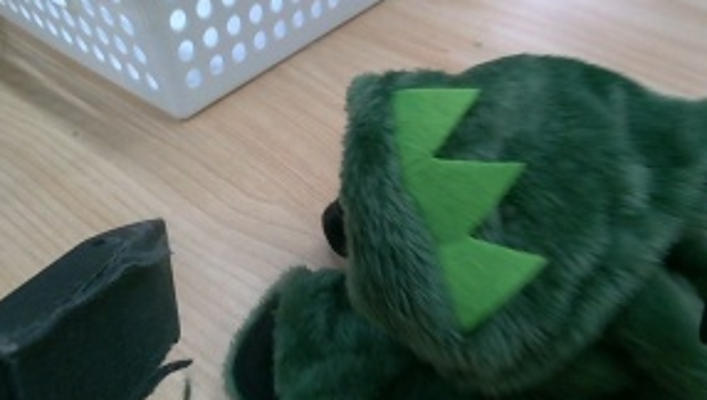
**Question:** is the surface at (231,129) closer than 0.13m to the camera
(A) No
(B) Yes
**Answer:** A

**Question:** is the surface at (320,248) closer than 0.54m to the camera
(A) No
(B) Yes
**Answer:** B

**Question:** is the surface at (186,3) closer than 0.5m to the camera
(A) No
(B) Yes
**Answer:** B

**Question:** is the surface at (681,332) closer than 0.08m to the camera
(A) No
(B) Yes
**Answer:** A

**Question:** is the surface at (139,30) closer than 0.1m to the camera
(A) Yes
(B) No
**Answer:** B

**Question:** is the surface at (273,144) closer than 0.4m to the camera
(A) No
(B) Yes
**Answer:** B

